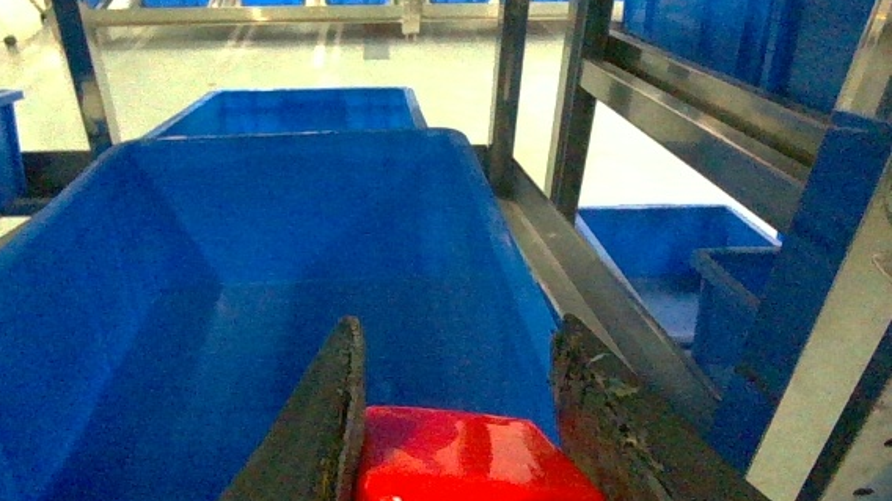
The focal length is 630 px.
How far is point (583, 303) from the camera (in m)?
0.716
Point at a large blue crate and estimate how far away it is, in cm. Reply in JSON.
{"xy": [101, 376], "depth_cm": 50.9}
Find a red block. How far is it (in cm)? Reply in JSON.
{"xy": [457, 484], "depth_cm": 7.5}
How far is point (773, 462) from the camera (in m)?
0.339
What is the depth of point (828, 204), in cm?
28.2
